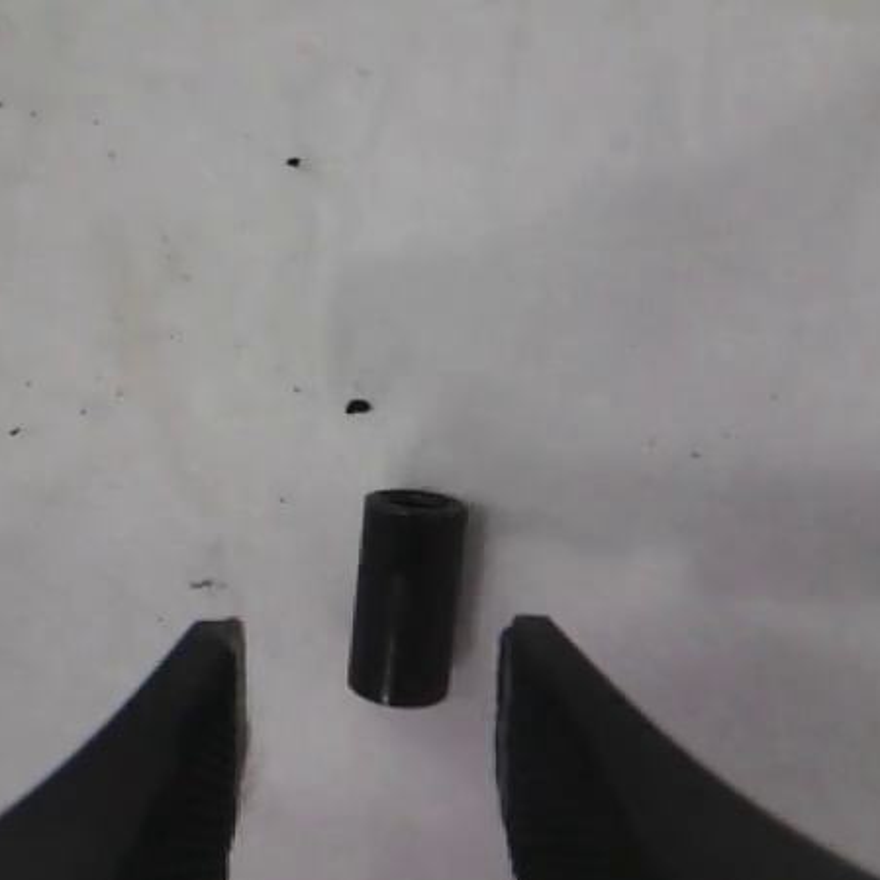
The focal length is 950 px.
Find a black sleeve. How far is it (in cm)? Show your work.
Location: (410, 596)
Opposite edges: (395, 707), (419, 491)
Apparent size = sqrt((419 - 395)^2 + (707 - 491)^2) = 217 px
True size ≈ 3.7 cm
Distance = focal length * true size / apparent size = 950 * 3.7 / 217 = 16.2 cm
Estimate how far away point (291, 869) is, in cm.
18.3
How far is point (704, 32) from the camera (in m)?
0.16
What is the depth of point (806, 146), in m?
0.15
